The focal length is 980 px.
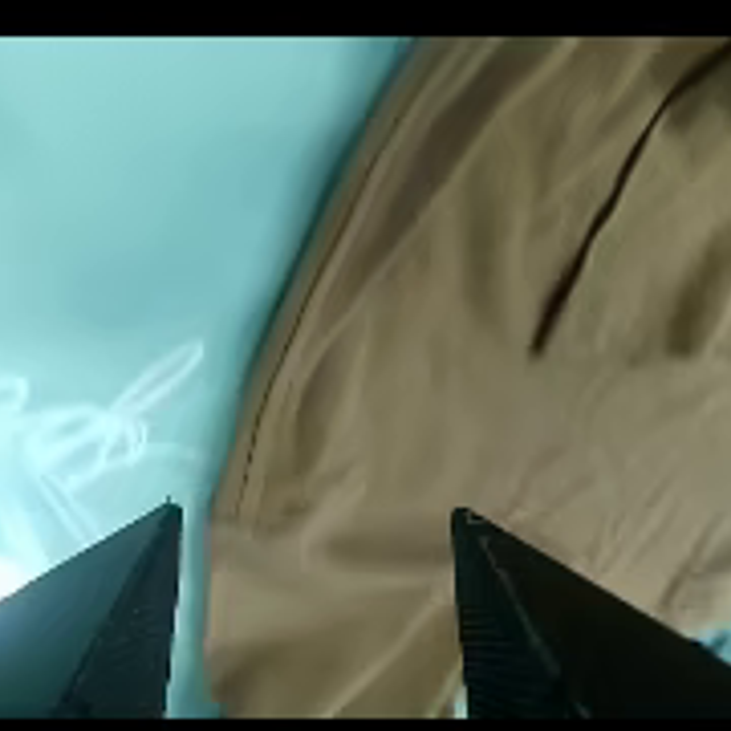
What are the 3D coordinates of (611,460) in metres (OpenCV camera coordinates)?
(0.106, 0.041, 0.422)

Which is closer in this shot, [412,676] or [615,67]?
[615,67]

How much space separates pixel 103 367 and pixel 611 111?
0.17 m

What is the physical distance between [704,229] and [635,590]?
25.7 centimetres

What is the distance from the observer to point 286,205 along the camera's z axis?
0.720 feet

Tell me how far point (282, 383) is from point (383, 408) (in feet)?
0.15

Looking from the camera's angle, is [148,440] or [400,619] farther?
[400,619]

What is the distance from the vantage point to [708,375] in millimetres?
442

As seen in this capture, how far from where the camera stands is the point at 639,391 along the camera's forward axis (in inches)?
15.86

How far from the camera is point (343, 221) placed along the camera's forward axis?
23.4cm

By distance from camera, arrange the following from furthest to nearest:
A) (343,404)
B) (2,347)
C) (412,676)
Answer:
(412,676), (343,404), (2,347)

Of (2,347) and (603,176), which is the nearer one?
(2,347)

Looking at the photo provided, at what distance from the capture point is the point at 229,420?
24.5cm

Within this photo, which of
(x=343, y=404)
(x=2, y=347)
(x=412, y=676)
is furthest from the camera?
(x=412, y=676)

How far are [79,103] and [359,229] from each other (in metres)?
0.08

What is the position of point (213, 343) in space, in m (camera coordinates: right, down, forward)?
(-0.035, -0.005, 0.226)

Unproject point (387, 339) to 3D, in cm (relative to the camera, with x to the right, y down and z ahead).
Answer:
(0.6, -0.7, 27.0)

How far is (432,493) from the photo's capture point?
334mm

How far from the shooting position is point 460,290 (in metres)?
0.28

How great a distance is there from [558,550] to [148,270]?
0.29 meters

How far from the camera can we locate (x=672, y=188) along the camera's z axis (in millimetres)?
331

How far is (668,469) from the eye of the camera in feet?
1.55

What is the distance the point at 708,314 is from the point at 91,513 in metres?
0.28
